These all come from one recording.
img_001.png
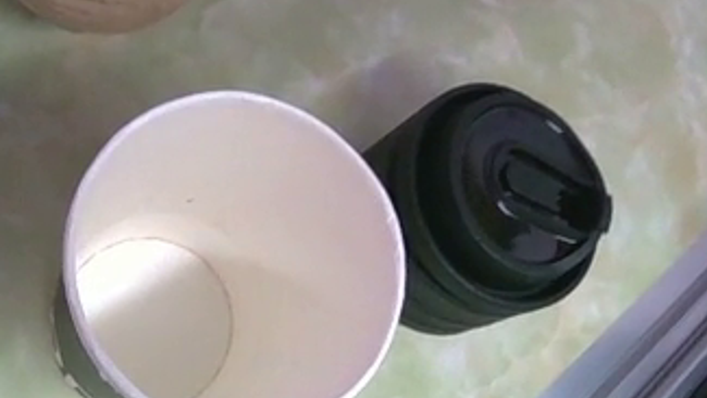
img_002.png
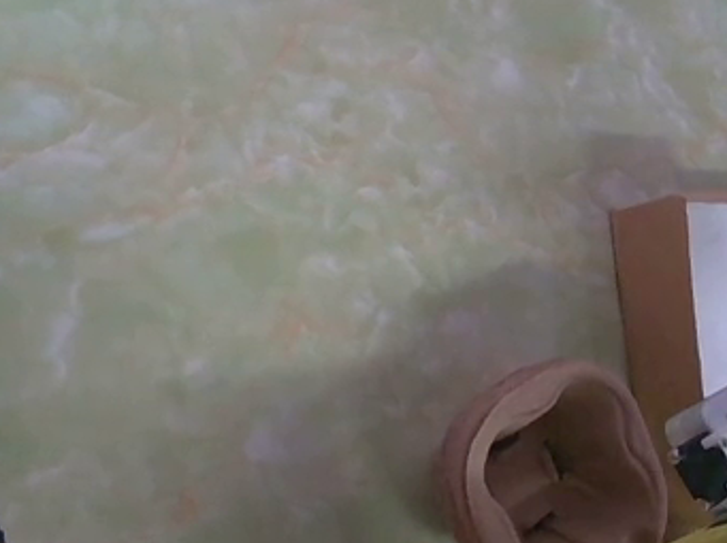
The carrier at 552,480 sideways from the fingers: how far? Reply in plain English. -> Laterally, the carrier at 552,480 lies away from the gripper tips by 71 mm right.
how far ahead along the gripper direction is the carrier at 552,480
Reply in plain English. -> The approach-axis offset between the TCP and the carrier at 552,480 is 251 mm.
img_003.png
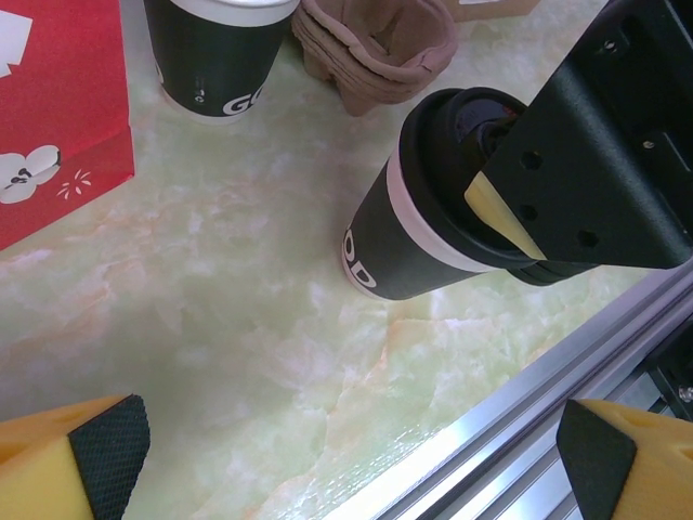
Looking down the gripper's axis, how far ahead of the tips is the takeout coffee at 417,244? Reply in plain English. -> The fingertips would draw level with the takeout coffee at 417,244 after a forward move of 100 mm.
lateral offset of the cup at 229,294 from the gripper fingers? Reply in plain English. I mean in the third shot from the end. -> With respect to the gripper tips, the lateral displacement of the cup at 229,294 is 65 mm left.
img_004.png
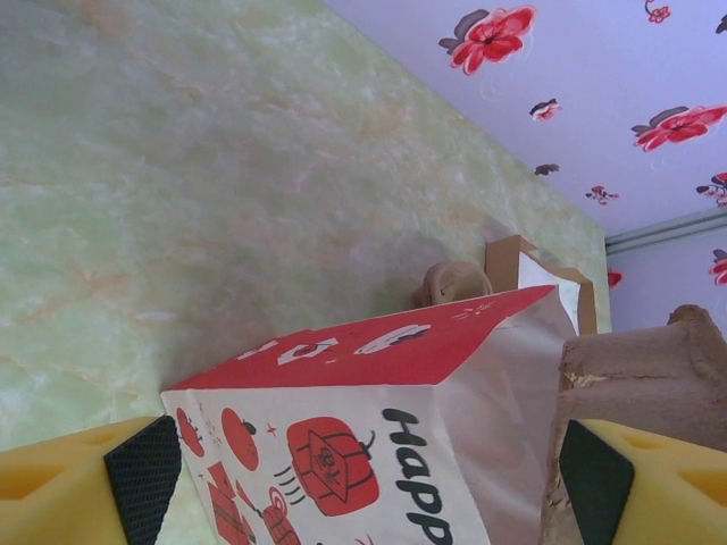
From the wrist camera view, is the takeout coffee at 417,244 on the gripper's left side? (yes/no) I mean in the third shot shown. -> No
